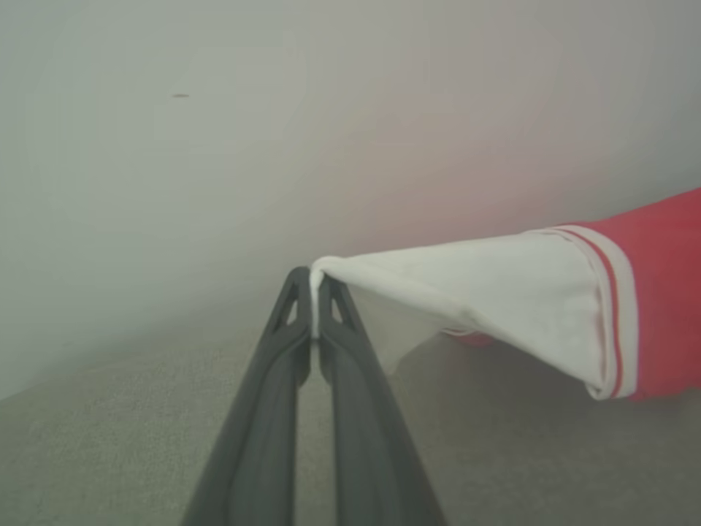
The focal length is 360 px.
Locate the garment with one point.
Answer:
[672,292]

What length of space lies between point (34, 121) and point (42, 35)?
7.4cm

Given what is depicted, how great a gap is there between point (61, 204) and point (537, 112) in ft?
1.587

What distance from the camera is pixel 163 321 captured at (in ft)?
1.332

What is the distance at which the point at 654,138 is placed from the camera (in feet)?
1.273

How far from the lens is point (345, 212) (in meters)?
0.386

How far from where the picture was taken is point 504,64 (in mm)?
329

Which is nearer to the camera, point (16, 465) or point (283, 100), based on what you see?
point (16, 465)

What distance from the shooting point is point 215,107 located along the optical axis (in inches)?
12.02

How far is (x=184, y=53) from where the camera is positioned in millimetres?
276

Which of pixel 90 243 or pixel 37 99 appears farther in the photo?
pixel 90 243

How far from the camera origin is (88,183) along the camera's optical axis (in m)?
0.324

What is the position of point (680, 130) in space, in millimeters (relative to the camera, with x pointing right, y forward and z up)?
(358, 386, 144)

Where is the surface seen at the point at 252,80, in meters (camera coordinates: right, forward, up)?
(-0.084, 0.298, 0.157)

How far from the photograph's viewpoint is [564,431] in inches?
8.07

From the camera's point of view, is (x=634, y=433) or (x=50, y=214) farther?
(x=50, y=214)

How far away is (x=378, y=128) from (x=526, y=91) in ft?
0.486

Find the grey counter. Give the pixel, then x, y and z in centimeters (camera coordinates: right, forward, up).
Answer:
[80,439], at (-18.0, 22.5, -11.8)

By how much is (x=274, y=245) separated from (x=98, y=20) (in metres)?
0.247
